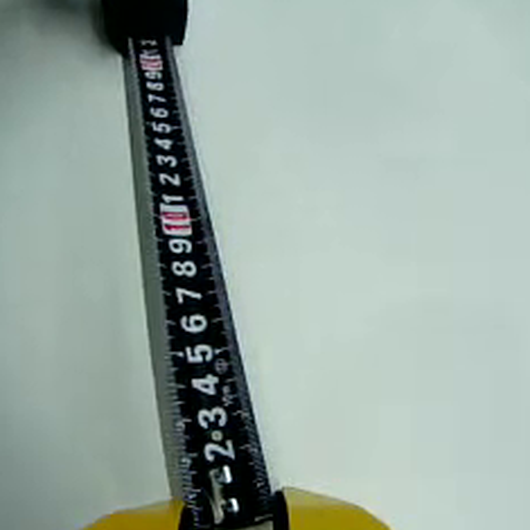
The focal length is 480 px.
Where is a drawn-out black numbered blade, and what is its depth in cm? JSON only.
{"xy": [204, 395], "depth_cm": 13.6}
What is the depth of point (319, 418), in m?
0.141
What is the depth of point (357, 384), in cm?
14.6
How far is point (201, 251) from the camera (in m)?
0.161
